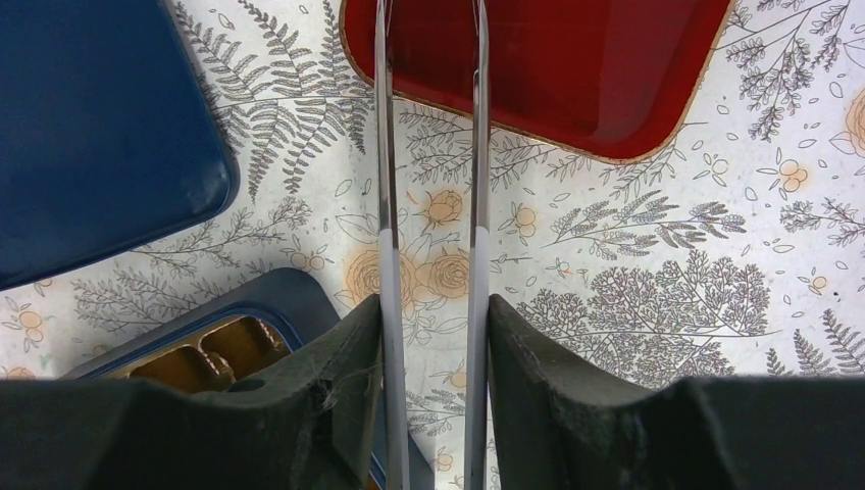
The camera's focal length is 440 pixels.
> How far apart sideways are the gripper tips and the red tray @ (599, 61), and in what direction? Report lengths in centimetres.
right: 8.2
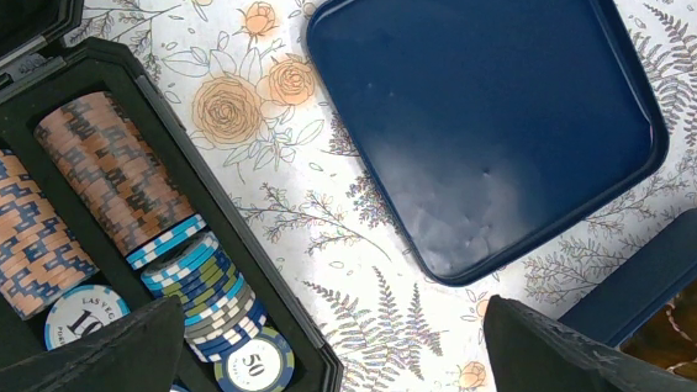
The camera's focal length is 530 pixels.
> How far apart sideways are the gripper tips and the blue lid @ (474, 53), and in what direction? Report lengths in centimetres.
right: 8.2
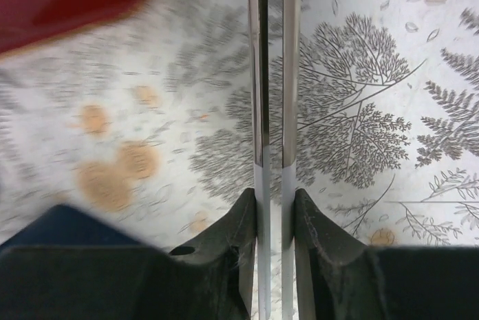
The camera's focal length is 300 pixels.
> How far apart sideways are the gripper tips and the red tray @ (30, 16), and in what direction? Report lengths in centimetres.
left: 14.6
